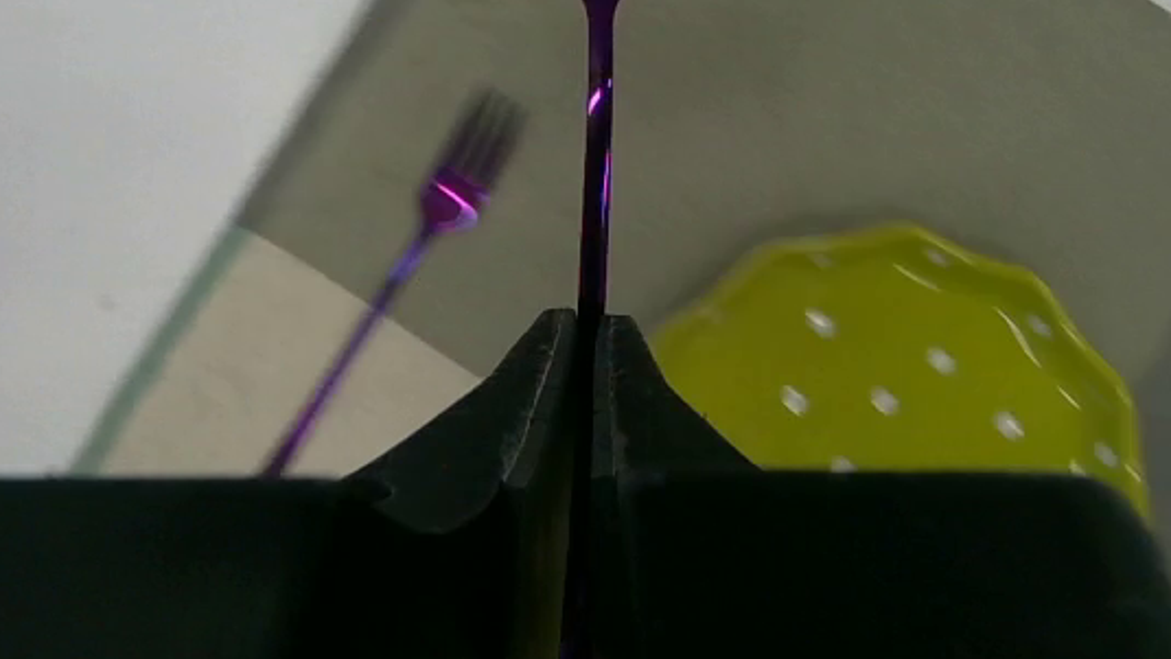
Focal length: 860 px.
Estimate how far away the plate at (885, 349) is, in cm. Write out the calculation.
Actual size: about 16.7 cm
Opposite edges: (666, 324), (1122, 381)
Size in the image = sqrt((1122 - 666)^2 + (381 - 324)^2) = 460 px
Depth = focal length * actual size / size in the image = 860 * 16.7 / 460 = 31.2 cm
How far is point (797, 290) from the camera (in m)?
0.319
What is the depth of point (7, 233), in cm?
34.1
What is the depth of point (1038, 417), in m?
0.319
